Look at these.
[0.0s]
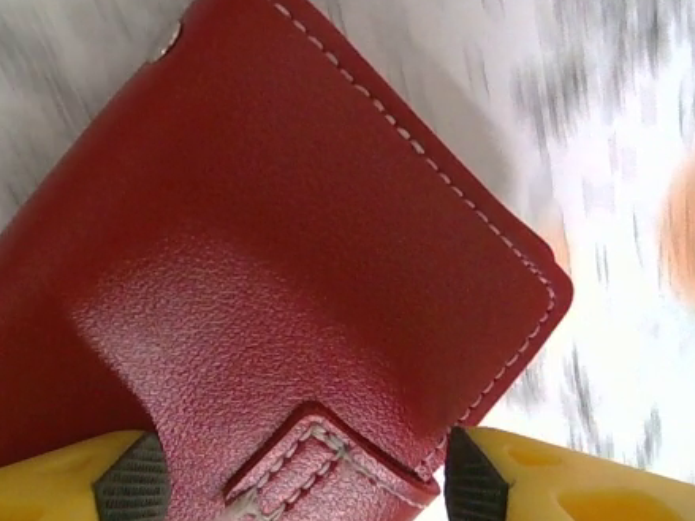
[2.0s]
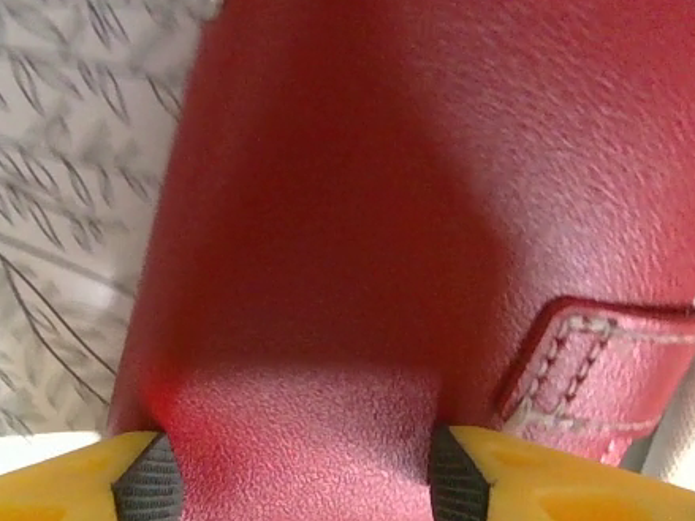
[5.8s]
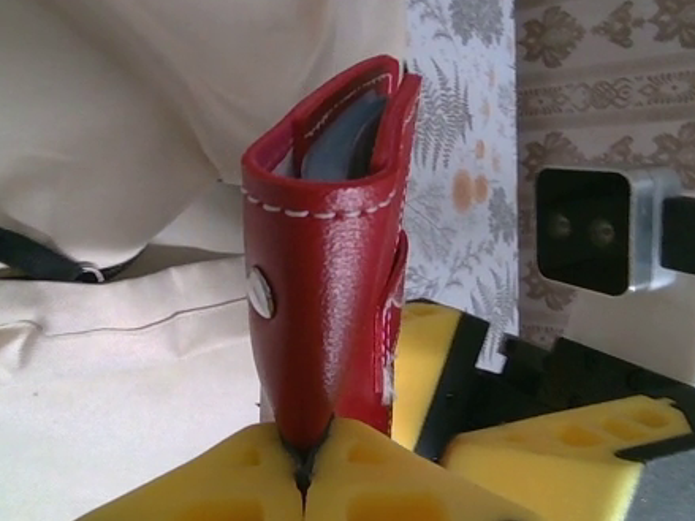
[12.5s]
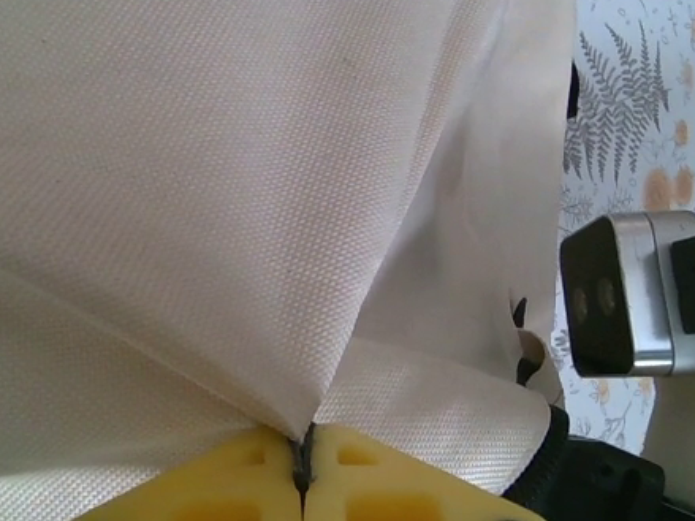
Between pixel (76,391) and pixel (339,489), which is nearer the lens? Pixel (339,489) sits closer.
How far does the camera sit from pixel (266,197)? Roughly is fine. It's 12 centimeters away.
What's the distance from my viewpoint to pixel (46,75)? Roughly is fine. It's 12 centimeters away.
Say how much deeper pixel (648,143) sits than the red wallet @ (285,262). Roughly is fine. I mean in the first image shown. Around 4 centimeters, I think.
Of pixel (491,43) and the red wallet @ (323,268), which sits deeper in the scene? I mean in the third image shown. Pixel (491,43) is deeper.
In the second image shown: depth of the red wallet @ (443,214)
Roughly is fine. Maybe 8 centimeters.
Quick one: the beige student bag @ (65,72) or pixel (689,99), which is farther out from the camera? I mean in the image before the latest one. Looks like pixel (689,99).
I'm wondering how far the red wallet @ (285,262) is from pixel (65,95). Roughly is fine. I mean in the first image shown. The distance is about 4 centimeters.
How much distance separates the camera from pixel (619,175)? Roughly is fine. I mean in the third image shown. The depth is 19 centimeters.
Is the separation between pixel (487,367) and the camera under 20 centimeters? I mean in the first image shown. Yes.
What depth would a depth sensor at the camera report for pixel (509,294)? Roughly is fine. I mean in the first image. 10 centimeters or so.
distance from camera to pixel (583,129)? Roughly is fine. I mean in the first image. Close to 13 centimeters.
